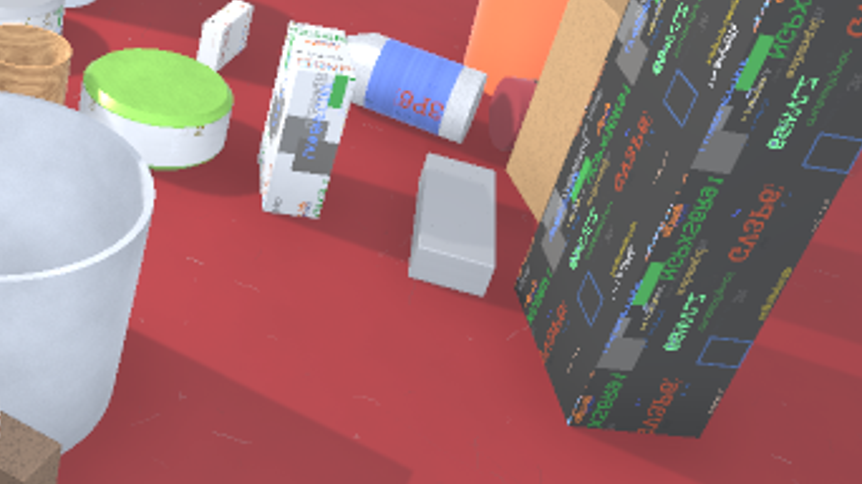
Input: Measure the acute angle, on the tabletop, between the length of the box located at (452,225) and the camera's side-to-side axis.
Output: 87 degrees
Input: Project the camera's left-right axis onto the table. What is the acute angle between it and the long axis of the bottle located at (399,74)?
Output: 15 degrees
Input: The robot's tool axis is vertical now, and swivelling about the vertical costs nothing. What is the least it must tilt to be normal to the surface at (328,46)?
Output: 0 degrees
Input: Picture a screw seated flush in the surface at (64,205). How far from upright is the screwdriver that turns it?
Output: 88 degrees
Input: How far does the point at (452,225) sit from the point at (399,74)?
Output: 13.9 centimeters
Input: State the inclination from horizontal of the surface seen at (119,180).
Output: 89 degrees
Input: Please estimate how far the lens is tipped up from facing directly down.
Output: 57 degrees
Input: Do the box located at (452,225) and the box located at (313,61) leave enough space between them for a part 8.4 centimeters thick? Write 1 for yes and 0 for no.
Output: 0
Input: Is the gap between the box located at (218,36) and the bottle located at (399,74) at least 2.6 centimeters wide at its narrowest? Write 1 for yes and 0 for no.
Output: 1
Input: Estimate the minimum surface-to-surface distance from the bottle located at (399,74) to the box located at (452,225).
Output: 4.3 centimeters
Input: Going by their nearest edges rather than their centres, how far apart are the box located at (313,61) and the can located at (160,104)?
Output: 2.1 centimeters
